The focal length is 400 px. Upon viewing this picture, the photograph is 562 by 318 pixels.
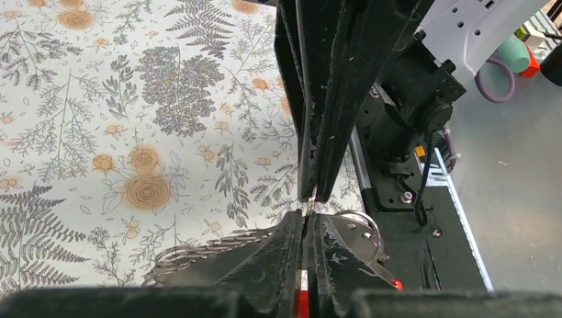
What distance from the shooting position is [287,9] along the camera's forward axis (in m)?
0.157

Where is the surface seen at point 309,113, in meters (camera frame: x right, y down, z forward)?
(0.010, -0.016, 0.138)

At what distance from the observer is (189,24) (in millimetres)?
582

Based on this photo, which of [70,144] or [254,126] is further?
[254,126]

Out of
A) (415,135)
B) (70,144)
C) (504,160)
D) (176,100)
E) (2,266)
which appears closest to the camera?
(2,266)

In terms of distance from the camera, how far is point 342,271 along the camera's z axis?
85 mm

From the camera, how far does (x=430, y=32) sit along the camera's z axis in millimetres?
395

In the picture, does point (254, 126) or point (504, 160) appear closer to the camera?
point (254, 126)

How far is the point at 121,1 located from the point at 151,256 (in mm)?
390

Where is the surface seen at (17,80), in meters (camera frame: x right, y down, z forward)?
(-0.288, -0.086, 0.459)

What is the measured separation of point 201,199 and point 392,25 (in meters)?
0.326

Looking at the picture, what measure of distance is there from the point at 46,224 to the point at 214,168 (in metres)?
0.163

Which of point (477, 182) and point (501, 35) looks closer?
point (501, 35)

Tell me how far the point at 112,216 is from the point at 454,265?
361 mm

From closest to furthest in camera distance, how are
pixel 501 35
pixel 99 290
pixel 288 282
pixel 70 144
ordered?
pixel 99 290
pixel 288 282
pixel 501 35
pixel 70 144

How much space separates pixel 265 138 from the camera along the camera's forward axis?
19.05 inches

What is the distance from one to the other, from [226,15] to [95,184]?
0.336 metres

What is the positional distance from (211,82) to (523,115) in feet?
1.657

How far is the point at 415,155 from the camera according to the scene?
1.708ft

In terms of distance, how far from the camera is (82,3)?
560mm

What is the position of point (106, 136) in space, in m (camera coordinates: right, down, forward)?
(-0.186, -0.024, 0.438)

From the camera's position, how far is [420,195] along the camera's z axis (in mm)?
424

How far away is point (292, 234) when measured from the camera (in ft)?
0.371
